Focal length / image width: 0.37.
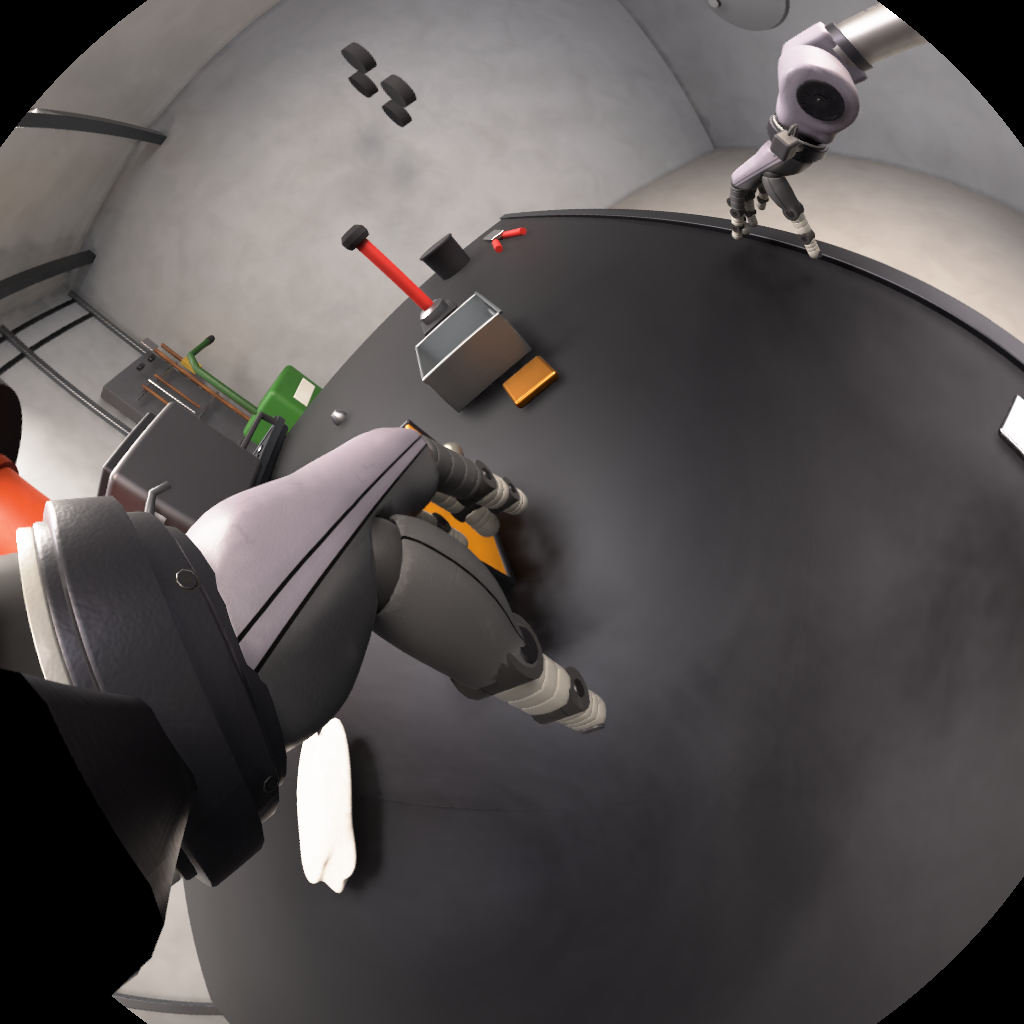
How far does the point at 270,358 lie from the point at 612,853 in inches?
168.85

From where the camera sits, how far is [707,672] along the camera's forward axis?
21.6cm

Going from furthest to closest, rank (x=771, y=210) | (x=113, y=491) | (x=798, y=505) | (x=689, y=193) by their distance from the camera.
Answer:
(x=689, y=193) → (x=771, y=210) → (x=113, y=491) → (x=798, y=505)

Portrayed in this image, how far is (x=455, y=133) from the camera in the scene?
217.2 cm

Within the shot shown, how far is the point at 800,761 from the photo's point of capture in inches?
5.77

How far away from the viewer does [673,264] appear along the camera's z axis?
0.45 m

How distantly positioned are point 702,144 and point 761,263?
15.899 feet

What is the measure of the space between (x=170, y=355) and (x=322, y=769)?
4517 millimetres

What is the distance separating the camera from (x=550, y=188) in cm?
275.6

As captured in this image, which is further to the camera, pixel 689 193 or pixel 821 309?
pixel 689 193

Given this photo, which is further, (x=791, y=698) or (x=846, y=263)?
(x=846, y=263)

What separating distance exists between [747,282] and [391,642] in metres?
0.52

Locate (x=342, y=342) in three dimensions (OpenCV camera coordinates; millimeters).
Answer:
(-1710, -1710, 3297)

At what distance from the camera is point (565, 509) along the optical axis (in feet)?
1.19

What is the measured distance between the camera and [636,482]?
32.6 cm

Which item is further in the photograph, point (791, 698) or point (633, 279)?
point (633, 279)

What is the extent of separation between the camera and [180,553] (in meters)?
0.04

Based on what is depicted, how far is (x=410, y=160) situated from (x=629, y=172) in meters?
2.24

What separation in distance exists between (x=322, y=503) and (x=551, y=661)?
8.3cm

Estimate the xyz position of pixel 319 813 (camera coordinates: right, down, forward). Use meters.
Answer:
(-0.221, 0.346, 0.297)

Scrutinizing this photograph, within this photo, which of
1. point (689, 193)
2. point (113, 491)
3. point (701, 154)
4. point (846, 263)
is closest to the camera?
point (846, 263)

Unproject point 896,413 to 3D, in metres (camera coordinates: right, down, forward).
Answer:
(0.312, -0.080, 0.186)

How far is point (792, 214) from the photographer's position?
23.5cm
